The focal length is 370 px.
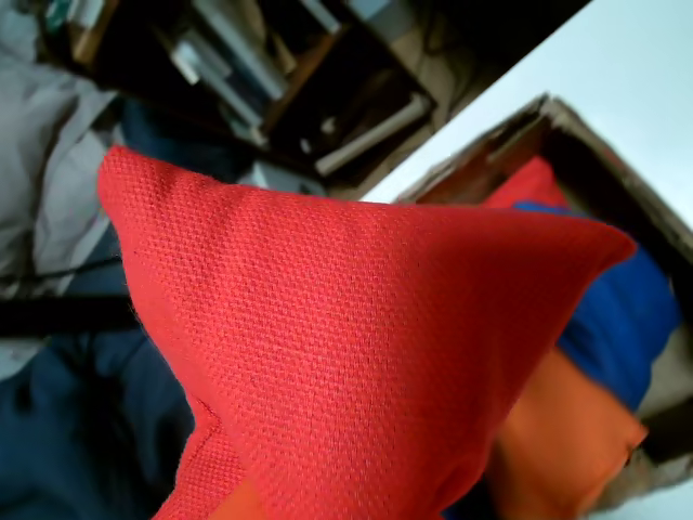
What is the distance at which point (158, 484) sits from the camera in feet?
1.398

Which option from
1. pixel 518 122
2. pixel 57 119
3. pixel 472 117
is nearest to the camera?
pixel 518 122

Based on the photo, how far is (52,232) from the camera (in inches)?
40.81

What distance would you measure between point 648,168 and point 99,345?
61.2 centimetres

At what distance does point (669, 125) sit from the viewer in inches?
8.17

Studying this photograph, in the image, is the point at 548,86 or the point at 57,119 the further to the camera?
the point at 57,119

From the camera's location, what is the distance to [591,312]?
14.5 centimetres

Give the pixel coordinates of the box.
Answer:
(612, 152)

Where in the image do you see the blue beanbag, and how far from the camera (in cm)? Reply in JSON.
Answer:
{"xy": [623, 314], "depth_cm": 14.6}

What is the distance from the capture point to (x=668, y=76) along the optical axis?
8.16 inches

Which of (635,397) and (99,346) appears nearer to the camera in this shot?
(635,397)

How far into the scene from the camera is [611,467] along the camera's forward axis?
0.439 feet

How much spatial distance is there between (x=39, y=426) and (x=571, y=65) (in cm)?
62.8

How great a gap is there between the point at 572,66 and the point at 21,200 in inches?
48.96

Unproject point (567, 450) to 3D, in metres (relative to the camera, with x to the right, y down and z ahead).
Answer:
(0.080, 0.066, 0.135)

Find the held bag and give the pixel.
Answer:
(357, 347)

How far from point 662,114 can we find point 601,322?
0.149 m

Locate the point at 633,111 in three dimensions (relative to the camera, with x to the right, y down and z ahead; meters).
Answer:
(0.169, -0.090, 0.217)

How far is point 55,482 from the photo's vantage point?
418mm

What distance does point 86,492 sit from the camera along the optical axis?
1.350 ft
